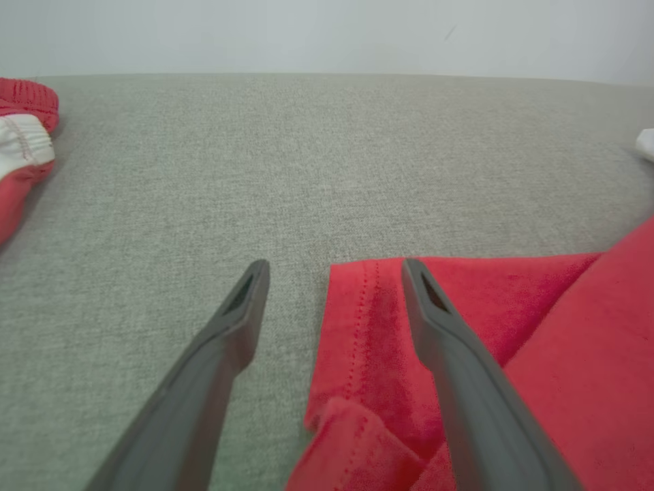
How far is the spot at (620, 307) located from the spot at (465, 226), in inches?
Around 2.6 inches.

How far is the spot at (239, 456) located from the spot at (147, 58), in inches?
Around 17.4 inches.

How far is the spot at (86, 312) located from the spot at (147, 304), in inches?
Around 0.8 inches.

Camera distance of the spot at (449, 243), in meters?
Around 0.149 meters.

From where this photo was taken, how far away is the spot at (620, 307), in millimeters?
Around 112 millimeters.

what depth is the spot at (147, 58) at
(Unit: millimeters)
Around 383 millimeters.

